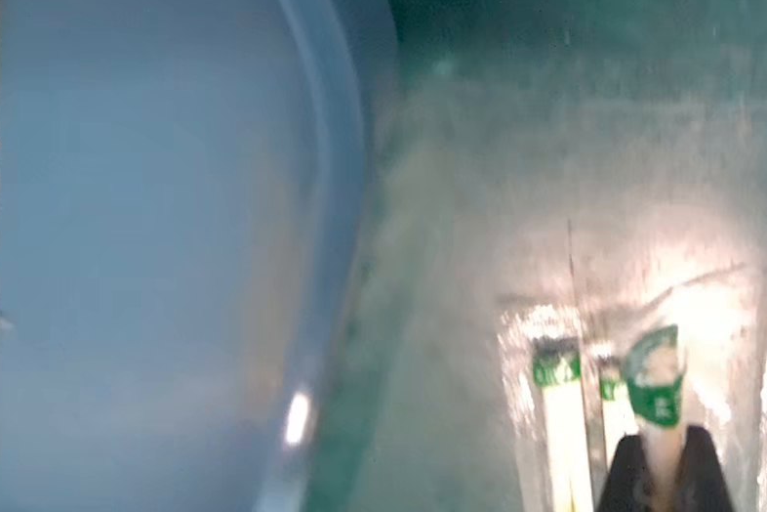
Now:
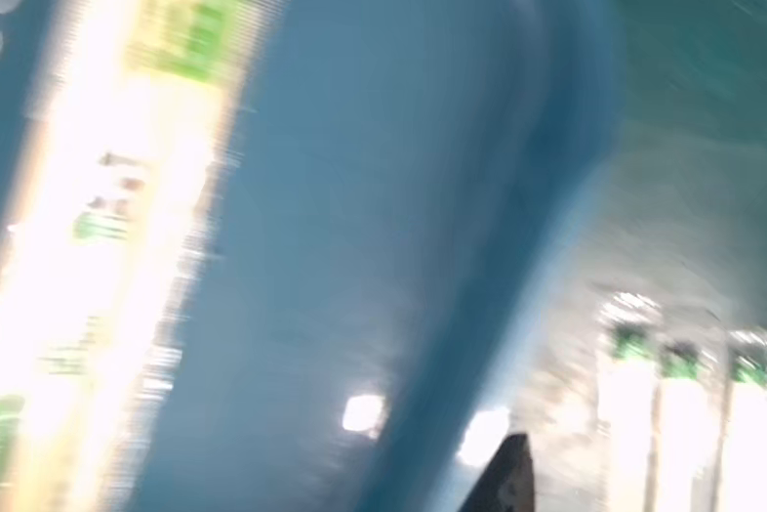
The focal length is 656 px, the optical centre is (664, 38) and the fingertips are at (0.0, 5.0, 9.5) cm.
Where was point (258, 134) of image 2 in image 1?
[11, 169]
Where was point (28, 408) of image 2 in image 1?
out of view
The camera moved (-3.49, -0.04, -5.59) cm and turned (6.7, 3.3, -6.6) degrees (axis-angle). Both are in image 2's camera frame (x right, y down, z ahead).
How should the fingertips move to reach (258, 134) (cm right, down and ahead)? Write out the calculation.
In image 1: (11, 169)
Lens distortion: small
Corrected for the turn = (11, 169) rotated by (-6.7, -3.3, 6.6) degrees = (-104, 176)
Shift in x = -104 - 258 = -362 px
Pixels from centre = -104 - 664 = -768 px
Depth = (focal length * move right - pixels from centre * move ahead) / shift = (656 * (-3.49) - (-768) * (-5.59)) / (-362) = (-2289.44 - 4293.12) / (-362) = -6582.56 / (-362) = 18.2 cm
Right of the camera: about -11.3 cm
Down from the camera: about 2.5 cm
From the fingertips = (right, down, depth) - fingertips = (-11.3, 2.5, 18.2) - (0.0, 5.0, 9.5) = (-11.3, -2.5, 8.7) cm
Between the fingers? no
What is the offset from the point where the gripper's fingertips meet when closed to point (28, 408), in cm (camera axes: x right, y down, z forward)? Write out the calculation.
In image 1: out of view, so can't triangulate
Depth by eye: about 17.8 cm
Right of the camera: about -17.4 cm
Down from the camera: about 9.4 cm
From the fingertips = (right, down, depth) - fingertips = (-17.4, 9.4, 17.8) - (0.0, 5.0, 9.5) = (-17.4, 4.4, 8.3) cm
Between the fingers? no
